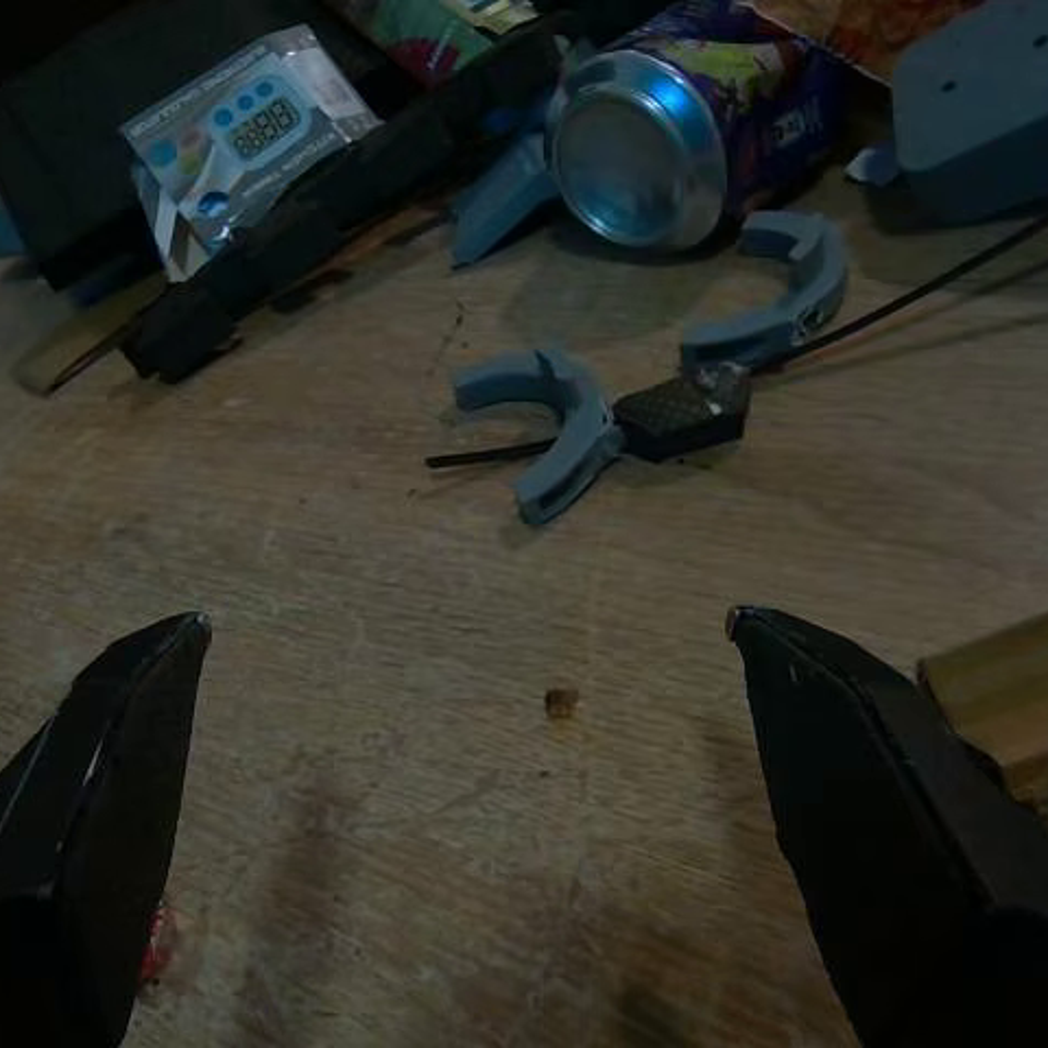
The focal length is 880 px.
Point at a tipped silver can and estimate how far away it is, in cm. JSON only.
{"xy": [651, 138], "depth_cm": 24.0}
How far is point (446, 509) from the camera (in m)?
0.217
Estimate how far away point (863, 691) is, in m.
0.077
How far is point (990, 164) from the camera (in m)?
0.211
